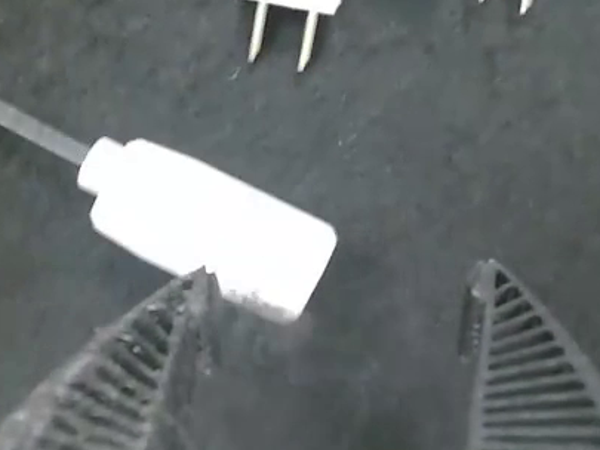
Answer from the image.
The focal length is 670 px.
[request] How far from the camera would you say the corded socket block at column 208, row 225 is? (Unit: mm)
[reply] 143 mm.
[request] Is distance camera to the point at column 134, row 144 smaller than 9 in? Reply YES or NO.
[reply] YES
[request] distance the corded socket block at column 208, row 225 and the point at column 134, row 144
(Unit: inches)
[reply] Looks like 1.1 in.
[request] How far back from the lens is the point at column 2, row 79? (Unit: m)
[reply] 0.159 m, roughly.
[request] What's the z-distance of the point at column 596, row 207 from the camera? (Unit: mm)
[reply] Around 187 mm.
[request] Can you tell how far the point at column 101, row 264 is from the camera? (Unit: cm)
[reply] Estimated at 16.3 cm.
